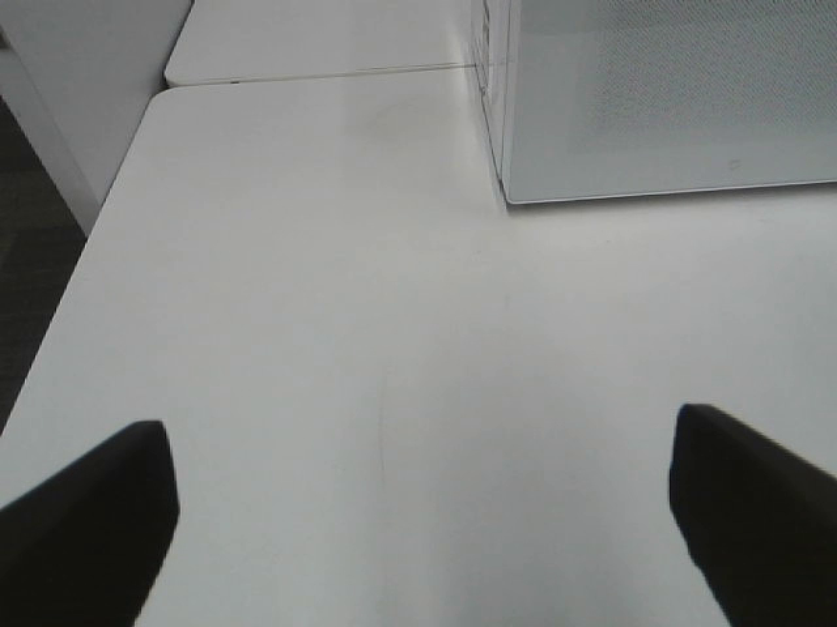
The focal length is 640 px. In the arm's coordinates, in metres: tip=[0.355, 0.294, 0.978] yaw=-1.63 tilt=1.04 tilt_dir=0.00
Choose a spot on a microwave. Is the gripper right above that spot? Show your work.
Microwave: at (615, 97)
Going straight down, the gripper lands: below the image
Error right in the image: about 0.133 m
Error up in the image: about 0.357 m
Image right, in the arm's axes = (cos(yaw), sin(yaw)) = (cos(-1.63), sin(-1.63)) = (-0.059, -0.998)
Image up, in the arm's axes = (-sin(yaw), cos(yaw)) = (0.998, -0.059)
Move = error right * image right + error up * image up = 0.133 * (-0.059, -0.998) + 0.357 * (0.998, -0.059) = (0.348, -0.154) m
New position = tip + move = (0.355, 0.294) + (0.348, -0.154) = (0.703, 0.140) m
Length of the move = sqrt(0.348^2 + (-0.154)^2) = 0.381 m
Lined up (within 0.02 m)? 0.381 >= 0.02, so no
